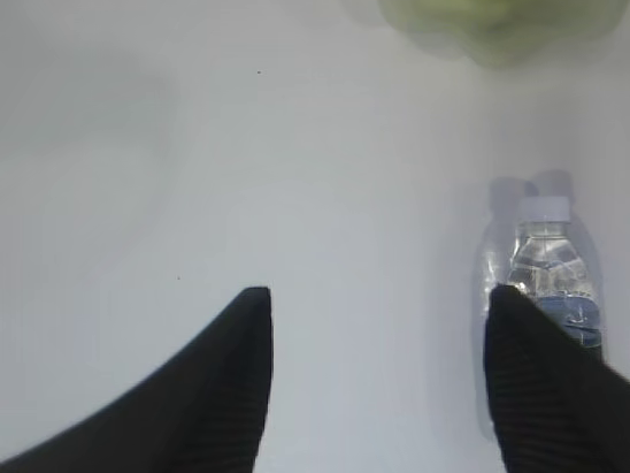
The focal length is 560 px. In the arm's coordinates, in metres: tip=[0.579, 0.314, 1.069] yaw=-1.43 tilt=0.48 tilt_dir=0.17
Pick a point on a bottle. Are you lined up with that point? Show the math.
Bottle: pixel (550, 274)
Spot straight below the gripper: (378, 272)
Gap right in the image: about 0.111 m
Gap up in the image: about 0.002 m
Image right, in the arm's axes = (cos(yaw), sin(yaw)) = (cos(-1.43), sin(-1.43)) = (0.140, -0.990)
Image up, in the arm's axes = (-sin(yaw), cos(yaw)) = (0.990, 0.140)
Move = gap right * image right + gap up * image up = 0.111 * (0.140, -0.990) + 0.002 * (0.990, 0.140) = (0.018, -0.110) m
Goal = tip + move = (0.579, 0.314) + (0.018, -0.110) = (0.597, 0.204) m
Distance to move = sqrt(0.018^2 + (-0.110)^2) = 0.111 m
Lined up (within 0.02 m)? 0.111 >= 0.02, so no
